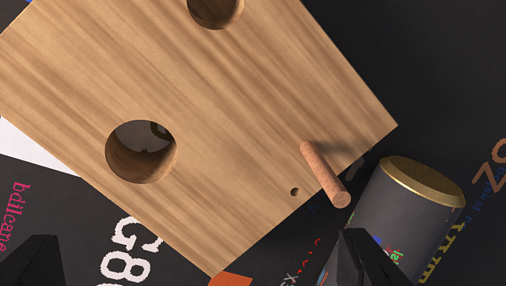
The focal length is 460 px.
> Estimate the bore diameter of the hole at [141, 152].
0.035 meters.
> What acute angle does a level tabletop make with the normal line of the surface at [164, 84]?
90 degrees.
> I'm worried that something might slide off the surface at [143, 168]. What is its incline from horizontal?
90 degrees.
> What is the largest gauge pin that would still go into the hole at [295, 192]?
0.005 meters.
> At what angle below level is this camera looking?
64 degrees.
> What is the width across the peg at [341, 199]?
0.008 meters.
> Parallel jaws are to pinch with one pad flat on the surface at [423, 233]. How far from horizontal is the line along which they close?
84 degrees.
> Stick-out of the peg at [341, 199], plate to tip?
0.052 meters.
